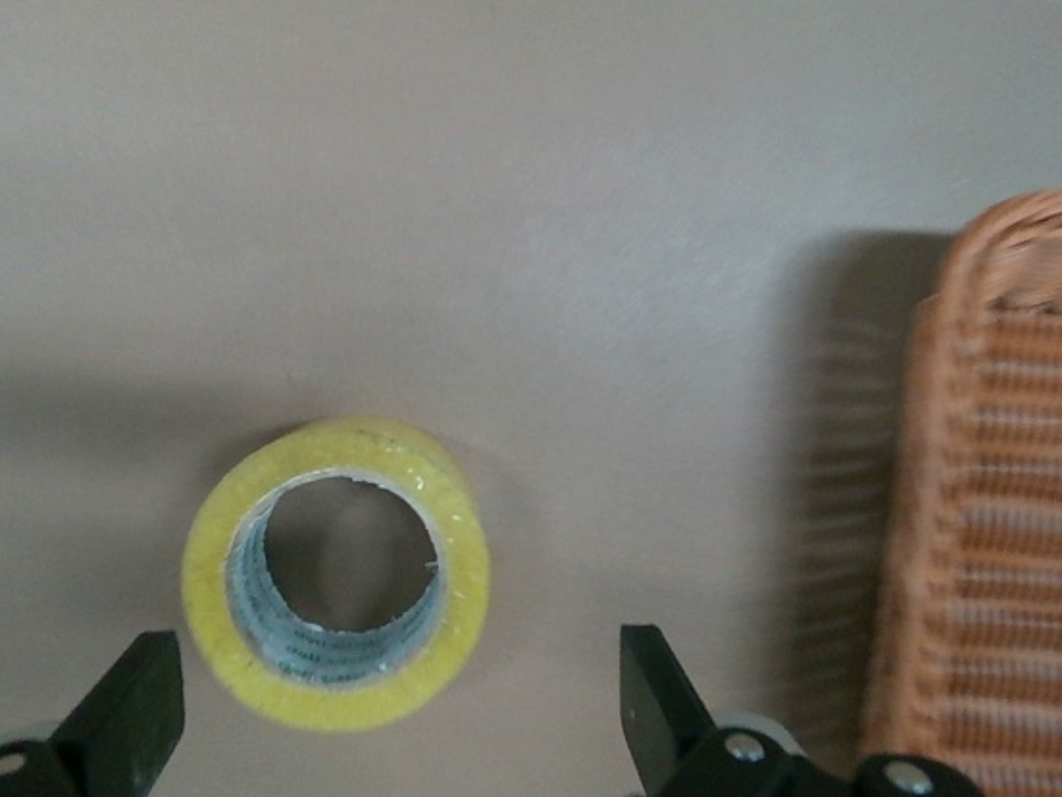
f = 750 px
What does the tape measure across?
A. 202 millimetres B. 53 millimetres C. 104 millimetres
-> C.
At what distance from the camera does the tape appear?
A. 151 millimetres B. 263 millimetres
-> B.
